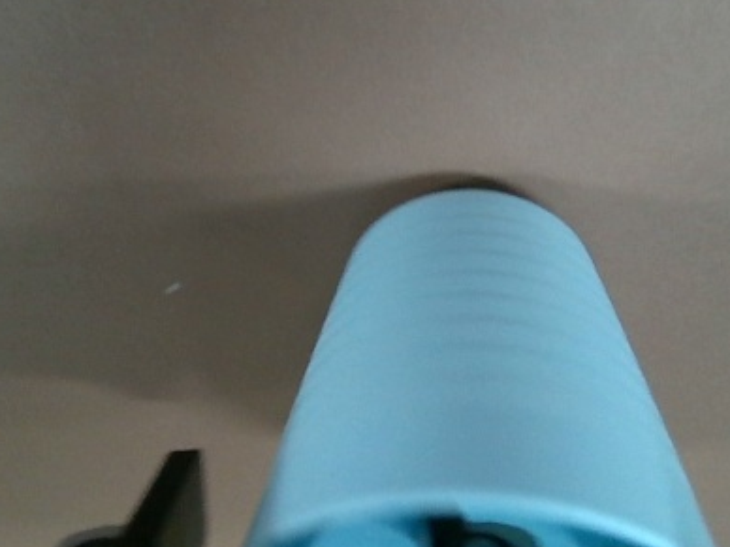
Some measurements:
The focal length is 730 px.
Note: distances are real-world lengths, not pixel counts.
d(pixel [685, 203], pixel [4, 529]): 221mm
pixel [238, 173] depth from viewpoint: 160mm
lens-to-pixel [4, 529] distance: 234mm
farther of pixel [241, 46] and pixel [397, 467]: Pixel [241, 46]
pixel [241, 46] ↔ pixel [397, 467] distance: 89mm
pixel [625, 192] depth estimate: 160mm
pixel [238, 173] → pixel [625, 192] length: 86mm
